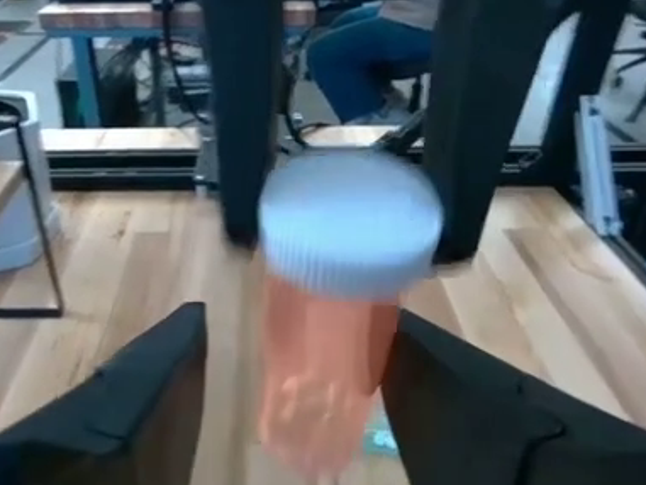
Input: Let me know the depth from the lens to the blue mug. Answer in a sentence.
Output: I can't find the blue mug in this picture.
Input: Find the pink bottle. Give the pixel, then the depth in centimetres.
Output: column 329, row 372, 9.4 cm
